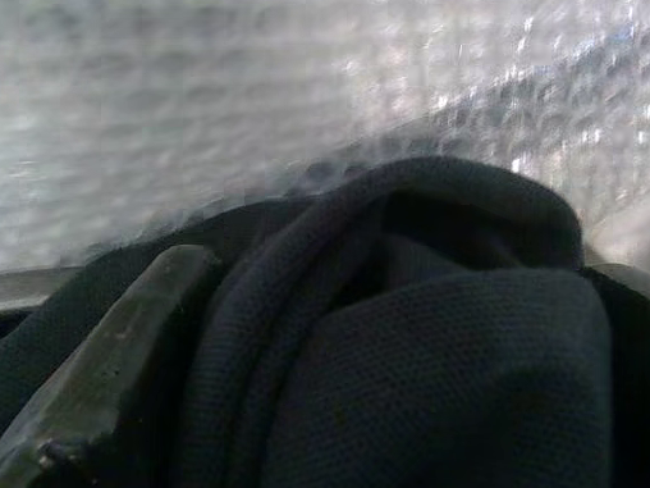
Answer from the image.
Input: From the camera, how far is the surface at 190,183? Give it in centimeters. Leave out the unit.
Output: 11.4
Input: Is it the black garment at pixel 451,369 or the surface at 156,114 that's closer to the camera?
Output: black garment at pixel 451,369
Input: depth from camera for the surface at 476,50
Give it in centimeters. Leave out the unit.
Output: 10.1
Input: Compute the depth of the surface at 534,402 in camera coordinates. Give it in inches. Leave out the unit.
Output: 2.4
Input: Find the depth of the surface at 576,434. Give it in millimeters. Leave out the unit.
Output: 60
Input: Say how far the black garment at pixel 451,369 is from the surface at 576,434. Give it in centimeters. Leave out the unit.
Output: 1.7
